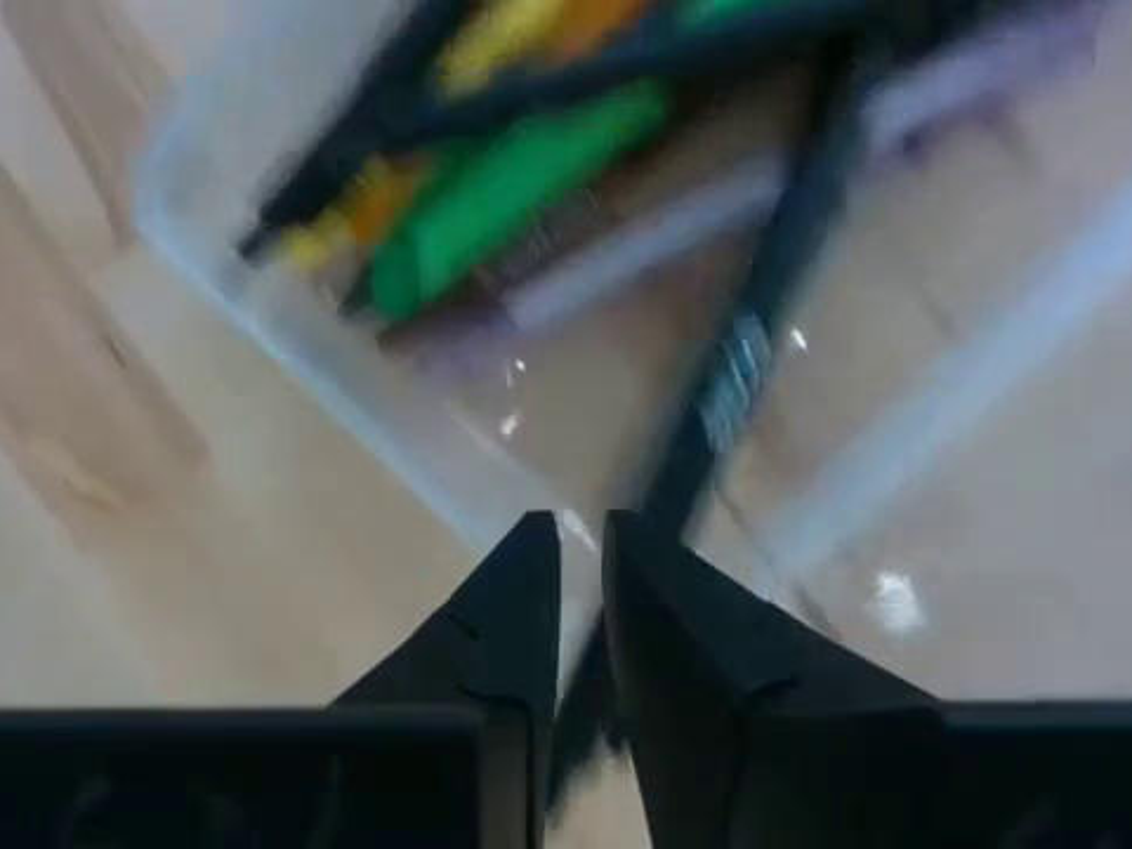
Could you tell me how long the green highlighter at column 550, row 154 is in the real world (cm)? Approximately 7cm
Estimate depth: the green highlighter at column 550, row 154. (Unit: cm) Approximately 14cm
